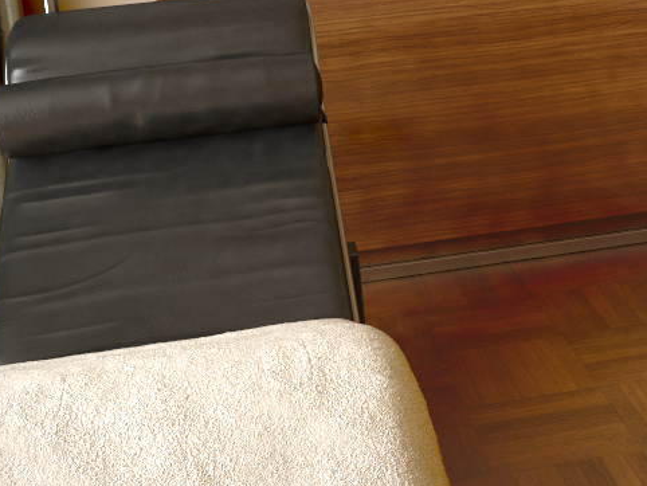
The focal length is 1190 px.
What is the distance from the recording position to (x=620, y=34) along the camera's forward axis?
9.47 feet

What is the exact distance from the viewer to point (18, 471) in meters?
1.20

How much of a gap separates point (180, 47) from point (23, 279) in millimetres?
522

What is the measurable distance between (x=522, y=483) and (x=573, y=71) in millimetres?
1229

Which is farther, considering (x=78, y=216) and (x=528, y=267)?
(x=528, y=267)

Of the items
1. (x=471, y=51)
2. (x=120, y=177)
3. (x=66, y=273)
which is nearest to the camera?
(x=66, y=273)

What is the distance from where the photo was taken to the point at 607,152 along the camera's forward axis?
9.76 ft

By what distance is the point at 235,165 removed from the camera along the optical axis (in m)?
2.15

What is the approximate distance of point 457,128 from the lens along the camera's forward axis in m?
2.93

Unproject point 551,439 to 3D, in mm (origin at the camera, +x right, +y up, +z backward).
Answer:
(403, -343, -2157)

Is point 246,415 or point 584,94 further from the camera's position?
point 584,94

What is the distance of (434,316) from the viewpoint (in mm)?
2772

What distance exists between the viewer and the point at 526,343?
256cm

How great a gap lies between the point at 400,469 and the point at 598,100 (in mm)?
1963

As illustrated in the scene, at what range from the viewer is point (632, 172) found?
3.00 meters

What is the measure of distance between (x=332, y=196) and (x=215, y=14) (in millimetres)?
453

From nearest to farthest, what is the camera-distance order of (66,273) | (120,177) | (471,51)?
(66,273), (120,177), (471,51)

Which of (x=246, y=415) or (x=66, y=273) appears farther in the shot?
(x=66, y=273)

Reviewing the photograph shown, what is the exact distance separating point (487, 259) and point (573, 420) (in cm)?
88

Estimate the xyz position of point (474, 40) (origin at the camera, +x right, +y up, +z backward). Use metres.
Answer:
(0.37, 0.49, -2.87)

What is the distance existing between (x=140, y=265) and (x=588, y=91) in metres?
1.39

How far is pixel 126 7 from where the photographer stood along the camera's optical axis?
2.32 meters

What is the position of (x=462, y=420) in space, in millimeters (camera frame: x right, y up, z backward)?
(259, -324, -2269)
